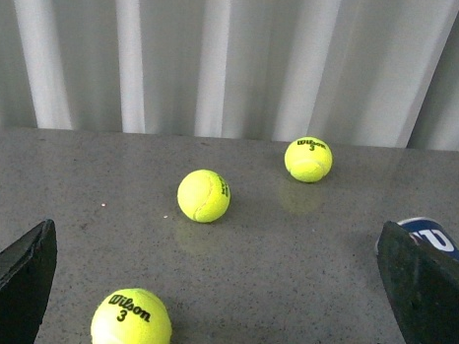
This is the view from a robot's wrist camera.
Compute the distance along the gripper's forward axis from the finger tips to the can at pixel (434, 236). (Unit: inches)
roughly 8.9 inches
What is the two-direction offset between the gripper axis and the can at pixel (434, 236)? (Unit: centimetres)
right: 25.6 centimetres / down: 20.3 centimetres
